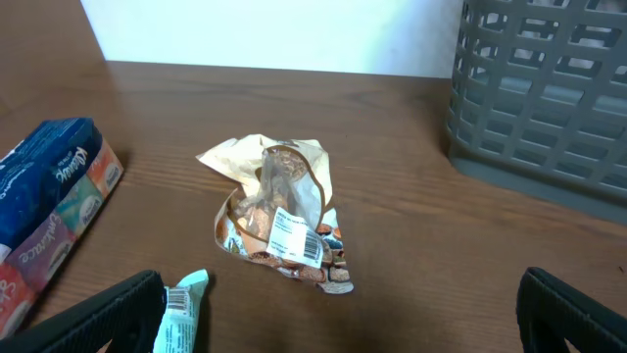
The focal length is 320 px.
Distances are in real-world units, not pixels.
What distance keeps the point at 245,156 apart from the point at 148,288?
0.758 ft

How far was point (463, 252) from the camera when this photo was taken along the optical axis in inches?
11.18

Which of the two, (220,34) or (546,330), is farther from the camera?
(220,34)

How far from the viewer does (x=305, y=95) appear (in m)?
0.521

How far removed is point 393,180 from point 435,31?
317mm

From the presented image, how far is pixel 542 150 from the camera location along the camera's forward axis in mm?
294

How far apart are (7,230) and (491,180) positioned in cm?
43.4

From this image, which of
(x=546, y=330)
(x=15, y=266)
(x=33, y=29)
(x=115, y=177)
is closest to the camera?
(x=546, y=330)

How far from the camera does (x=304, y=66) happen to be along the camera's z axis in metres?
0.599

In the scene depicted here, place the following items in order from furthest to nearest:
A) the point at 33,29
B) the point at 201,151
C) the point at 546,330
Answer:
the point at 33,29 → the point at 201,151 → the point at 546,330

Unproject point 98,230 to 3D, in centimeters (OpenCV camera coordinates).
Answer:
(-21.1, 5.2, 30.6)

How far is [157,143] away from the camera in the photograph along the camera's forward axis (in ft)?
1.372

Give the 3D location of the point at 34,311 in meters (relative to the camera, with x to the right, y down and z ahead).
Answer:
(-0.218, 0.104, 0.245)

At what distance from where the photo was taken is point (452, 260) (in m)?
0.278

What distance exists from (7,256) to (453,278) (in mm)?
334

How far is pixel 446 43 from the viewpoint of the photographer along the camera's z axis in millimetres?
535

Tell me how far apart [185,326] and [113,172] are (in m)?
0.226

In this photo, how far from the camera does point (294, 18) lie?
1.791 feet

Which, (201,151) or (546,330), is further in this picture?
(201,151)

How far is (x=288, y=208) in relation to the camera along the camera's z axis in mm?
279

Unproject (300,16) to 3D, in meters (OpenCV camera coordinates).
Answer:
(-0.026, -0.275, 0.542)

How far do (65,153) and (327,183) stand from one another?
0.251 m
